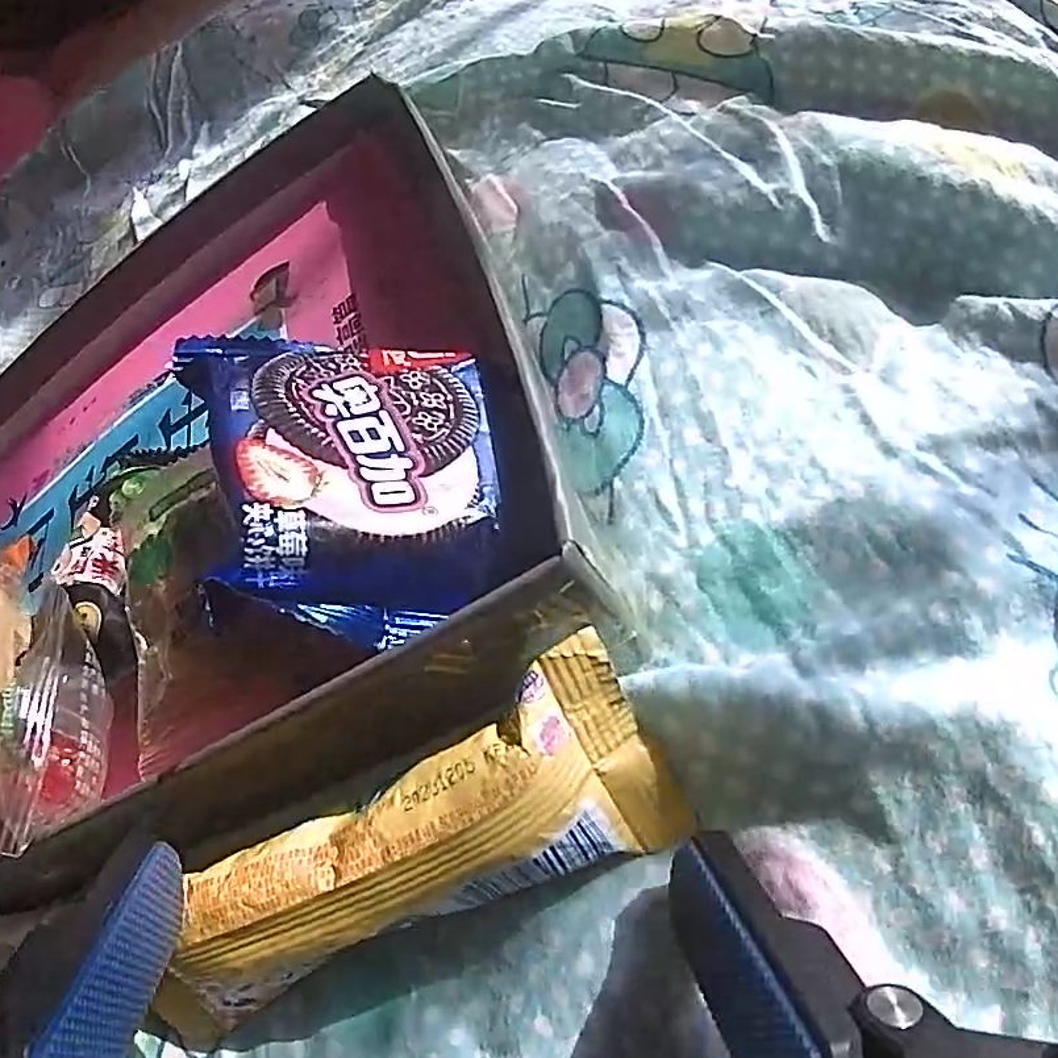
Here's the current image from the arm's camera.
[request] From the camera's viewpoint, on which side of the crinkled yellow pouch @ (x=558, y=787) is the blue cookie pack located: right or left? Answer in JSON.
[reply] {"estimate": "left"}
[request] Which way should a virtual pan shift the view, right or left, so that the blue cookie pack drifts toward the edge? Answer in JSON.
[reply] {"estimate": "right"}
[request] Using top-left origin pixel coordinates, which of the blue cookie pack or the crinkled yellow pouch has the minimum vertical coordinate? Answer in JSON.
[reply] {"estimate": "the blue cookie pack"}
